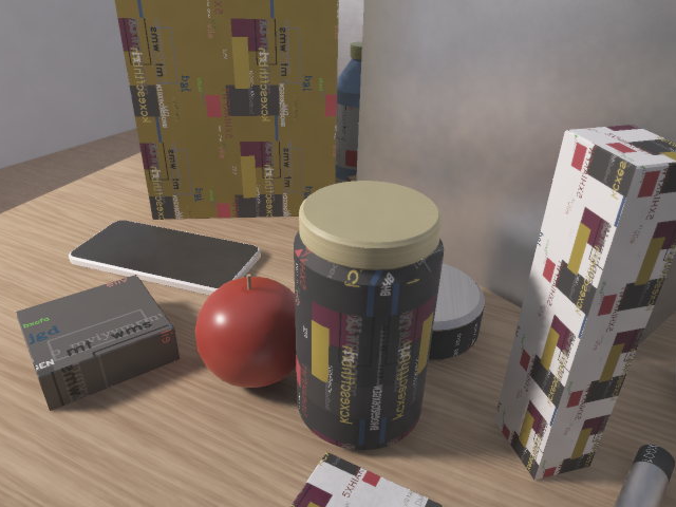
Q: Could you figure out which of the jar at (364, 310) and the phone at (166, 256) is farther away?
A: the phone
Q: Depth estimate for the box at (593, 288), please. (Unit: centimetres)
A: 23.8 centimetres
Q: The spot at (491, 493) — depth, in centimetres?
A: 29.6 centimetres
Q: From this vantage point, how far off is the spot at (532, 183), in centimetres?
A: 39.4 centimetres
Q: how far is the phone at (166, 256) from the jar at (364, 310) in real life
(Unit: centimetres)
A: 27.2 centimetres
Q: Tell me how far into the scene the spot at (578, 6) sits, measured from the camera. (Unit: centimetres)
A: 33.1 centimetres
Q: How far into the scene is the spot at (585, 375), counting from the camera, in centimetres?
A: 26.6 centimetres
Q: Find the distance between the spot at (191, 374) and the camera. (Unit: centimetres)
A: 36.7 centimetres
